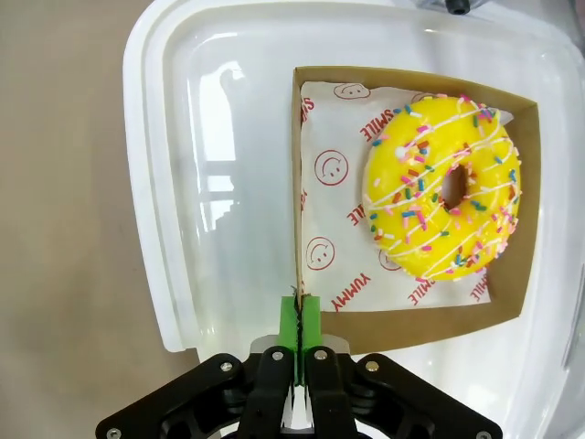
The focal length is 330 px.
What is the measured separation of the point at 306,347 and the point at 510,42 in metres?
0.21

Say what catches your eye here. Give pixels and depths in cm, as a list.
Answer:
- cardboard box (513, 301): 16.8 cm

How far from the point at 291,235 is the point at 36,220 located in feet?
0.49

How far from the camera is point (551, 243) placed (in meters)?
0.19

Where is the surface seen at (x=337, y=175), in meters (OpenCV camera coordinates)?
(0.022, -0.025, 0.161)

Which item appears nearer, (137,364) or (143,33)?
(143,33)

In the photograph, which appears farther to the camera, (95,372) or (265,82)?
(95,372)

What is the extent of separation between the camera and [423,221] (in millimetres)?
137

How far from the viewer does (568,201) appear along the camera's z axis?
18.9 cm

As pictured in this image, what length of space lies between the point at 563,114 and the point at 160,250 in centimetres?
27.9

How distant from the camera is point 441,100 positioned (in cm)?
13.4

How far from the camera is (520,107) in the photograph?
0.15 m

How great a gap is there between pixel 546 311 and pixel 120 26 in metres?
0.35

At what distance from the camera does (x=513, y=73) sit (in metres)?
0.17

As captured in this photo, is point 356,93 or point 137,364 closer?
point 356,93

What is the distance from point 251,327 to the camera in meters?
0.17

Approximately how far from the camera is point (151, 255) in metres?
0.14

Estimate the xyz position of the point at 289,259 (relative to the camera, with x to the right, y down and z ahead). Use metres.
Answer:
(-0.002, 0.016, 0.166)
